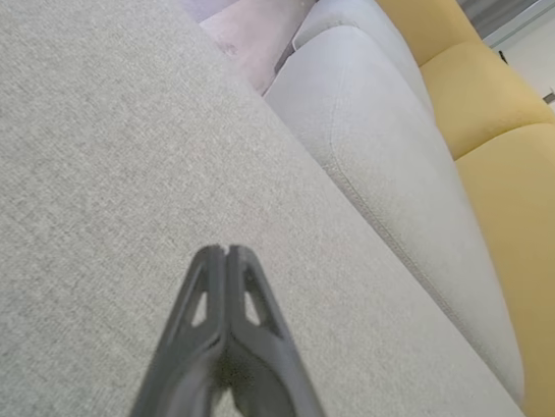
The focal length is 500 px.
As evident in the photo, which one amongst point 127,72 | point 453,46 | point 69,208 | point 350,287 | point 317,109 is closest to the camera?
point 69,208

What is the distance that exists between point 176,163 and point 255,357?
0.604ft

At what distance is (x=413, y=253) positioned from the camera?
695 millimetres

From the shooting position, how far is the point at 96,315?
0.536ft

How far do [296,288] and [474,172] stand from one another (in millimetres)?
1454

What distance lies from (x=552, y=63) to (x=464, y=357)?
98.35 inches

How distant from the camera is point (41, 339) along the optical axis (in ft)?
0.47

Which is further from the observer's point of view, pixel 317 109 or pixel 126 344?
pixel 317 109

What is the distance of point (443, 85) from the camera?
229.2 centimetres

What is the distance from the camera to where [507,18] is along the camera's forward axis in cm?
343.4

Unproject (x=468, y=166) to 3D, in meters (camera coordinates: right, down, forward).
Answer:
(0.599, -0.131, 1.642)

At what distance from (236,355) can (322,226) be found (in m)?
0.28

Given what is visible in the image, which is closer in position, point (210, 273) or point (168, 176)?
point (210, 273)

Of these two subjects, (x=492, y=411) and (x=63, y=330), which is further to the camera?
(x=492, y=411)

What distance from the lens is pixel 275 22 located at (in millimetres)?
2254

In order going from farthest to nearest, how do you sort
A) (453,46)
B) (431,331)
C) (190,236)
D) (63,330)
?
(453,46), (431,331), (190,236), (63,330)

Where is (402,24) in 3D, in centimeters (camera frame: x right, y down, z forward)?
(64.2, -95.2, 267.5)

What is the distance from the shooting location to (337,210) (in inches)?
15.94

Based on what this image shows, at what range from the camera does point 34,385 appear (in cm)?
13.6

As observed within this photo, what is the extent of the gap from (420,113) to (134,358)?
124.4 centimetres

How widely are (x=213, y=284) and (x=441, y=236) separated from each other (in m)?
0.74

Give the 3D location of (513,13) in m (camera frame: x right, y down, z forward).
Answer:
(1.532, -1.271, 3.418)

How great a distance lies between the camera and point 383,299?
1.205ft
